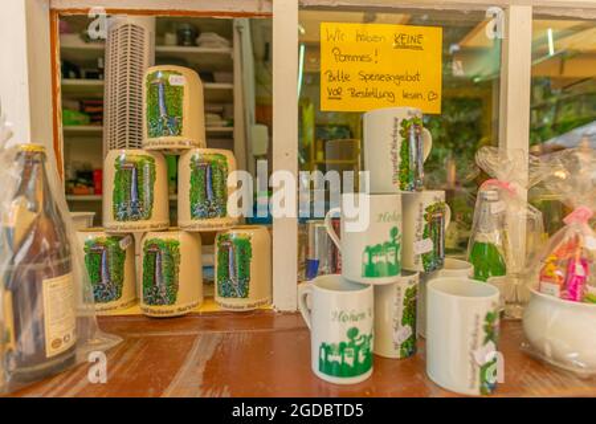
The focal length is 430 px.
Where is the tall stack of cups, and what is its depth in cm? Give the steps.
Pixel: (388, 264)
Opposite edges: (364, 378), (396, 107)
Size in the image = sqrt((396 - 364)^2 + (378 - 107)^2) = 273 px
Actual size: about 30.5 cm
Distance from the camera = focal length * actual size / size in the image = 430 * 30.5 / 273 = 48.0 cm
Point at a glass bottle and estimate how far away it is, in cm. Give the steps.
Pixel: (488, 237)
Opposite edges: (486, 280), (490, 190)
Size in the image = sqrt((490 - 486)^2 + (280 - 190)^2) = 90 px
Actual size: about 12.9 cm
Distance from the camera = focal length * actual size / size in the image = 430 * 12.9 / 90 = 61.6 cm
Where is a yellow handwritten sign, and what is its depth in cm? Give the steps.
Pixel: (380, 66)
Opposite edges: (321, 65), (440, 68)
Size in the image = sqrt((440 - 321)^2 + (68 - 65)^2) = 119 px
Actual size: about 18.0 cm
Distance from the camera = focal length * actual size / size in the image = 430 * 18.0 / 119 = 65.0 cm
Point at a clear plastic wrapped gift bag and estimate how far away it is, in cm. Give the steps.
Pixel: (506, 225)
Opposite edges: (506, 317), (507, 150)
Size in the image = sqrt((507 - 506)^2 + (317 - 150)^2) = 167 px
Actual size: about 24.1 cm
Distance from the camera = focal length * actual size / size in the image = 430 * 24.1 / 167 = 62.1 cm
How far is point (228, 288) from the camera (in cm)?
62.0
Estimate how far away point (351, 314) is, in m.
0.443
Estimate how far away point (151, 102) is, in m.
0.592
